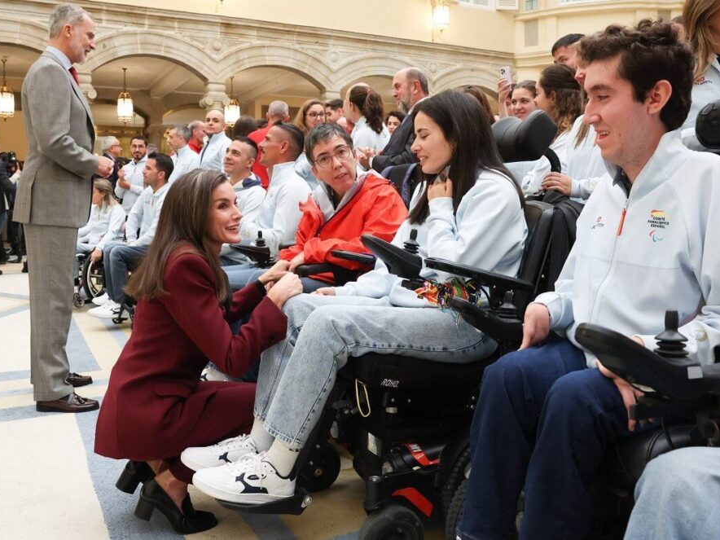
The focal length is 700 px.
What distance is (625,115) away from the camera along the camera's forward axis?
4.78 feet

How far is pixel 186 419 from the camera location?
2.05 m

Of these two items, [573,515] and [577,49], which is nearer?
[573,515]

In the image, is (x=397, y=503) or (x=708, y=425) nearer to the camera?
(x=708, y=425)

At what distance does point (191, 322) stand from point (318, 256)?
2.80ft

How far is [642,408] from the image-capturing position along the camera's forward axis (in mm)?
1132

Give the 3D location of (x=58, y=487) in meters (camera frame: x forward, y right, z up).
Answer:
(2.36, -1.02, -0.74)

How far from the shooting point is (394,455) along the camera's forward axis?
6.13 ft

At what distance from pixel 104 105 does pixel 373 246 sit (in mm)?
16291

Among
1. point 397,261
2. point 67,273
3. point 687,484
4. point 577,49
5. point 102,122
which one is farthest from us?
point 102,122

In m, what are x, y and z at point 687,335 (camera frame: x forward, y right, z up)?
(1.29, 0.61, -0.12)

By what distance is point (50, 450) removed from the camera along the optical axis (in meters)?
2.71

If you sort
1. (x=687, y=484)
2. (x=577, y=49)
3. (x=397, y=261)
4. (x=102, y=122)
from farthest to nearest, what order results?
(x=102, y=122) > (x=397, y=261) > (x=577, y=49) > (x=687, y=484)

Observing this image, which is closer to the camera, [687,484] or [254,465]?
[687,484]

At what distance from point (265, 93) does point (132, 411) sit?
48.4ft

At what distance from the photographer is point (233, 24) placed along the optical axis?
11.3m

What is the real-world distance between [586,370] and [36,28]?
1079cm

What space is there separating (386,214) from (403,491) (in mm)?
1329

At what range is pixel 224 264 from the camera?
417cm

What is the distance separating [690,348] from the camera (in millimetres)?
1269

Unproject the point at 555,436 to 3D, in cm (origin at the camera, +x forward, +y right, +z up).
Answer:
(128, 36, -30)

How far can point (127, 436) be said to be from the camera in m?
2.02

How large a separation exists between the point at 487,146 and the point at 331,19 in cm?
1076
